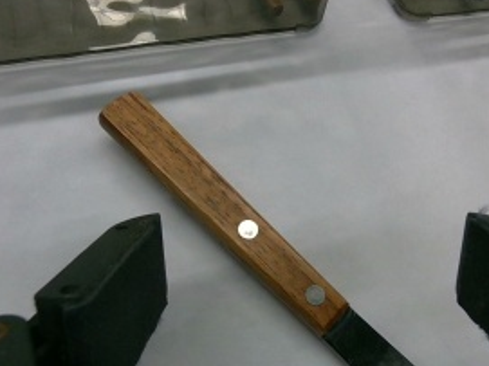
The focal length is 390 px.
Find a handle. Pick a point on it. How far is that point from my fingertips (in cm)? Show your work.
Where the fingertips would meet: at (314, 233), depth ~ 11.4 cm
Handle: at (134, 121), depth ~ 12.5 cm
Forward = object depth - fingertip depth = 12.5 - 11.4 = 1.1 cm
Right of the fingertips ~ -5.6 cm
Down from the fingertips ~ -3.5 cm
Total distance = sqrt(forward**2 + right**2 + down**2) = sqrt(1.1**2 + (-5.6)**2 + (-3.5)**2) = 6.7 cm
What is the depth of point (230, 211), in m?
0.12
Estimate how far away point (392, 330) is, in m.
0.12
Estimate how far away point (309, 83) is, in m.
0.16
